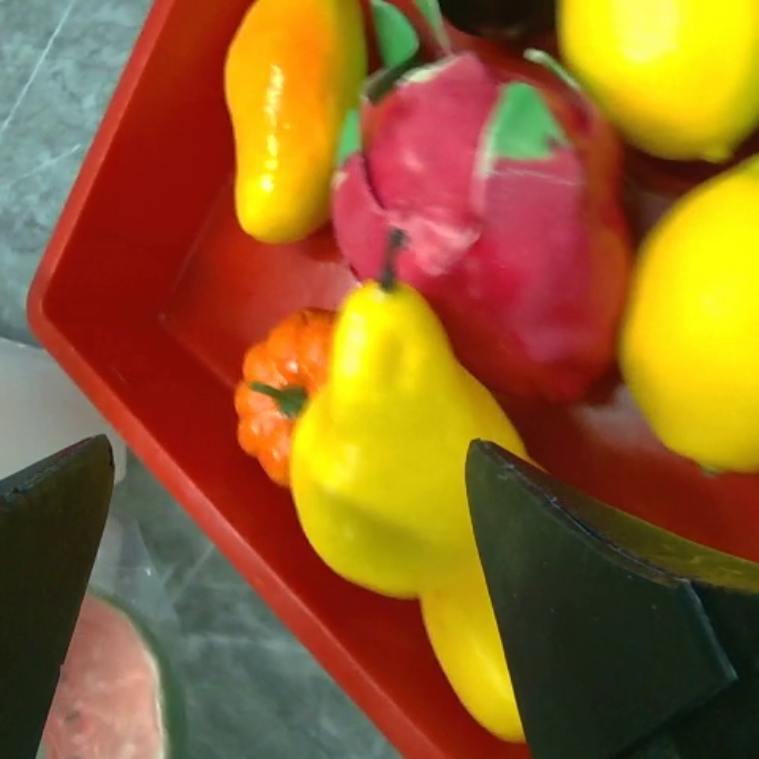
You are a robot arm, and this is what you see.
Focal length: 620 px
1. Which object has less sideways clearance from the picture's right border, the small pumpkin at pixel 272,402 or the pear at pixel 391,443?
the pear
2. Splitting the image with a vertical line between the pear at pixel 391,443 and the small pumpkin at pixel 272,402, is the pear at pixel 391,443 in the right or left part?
right
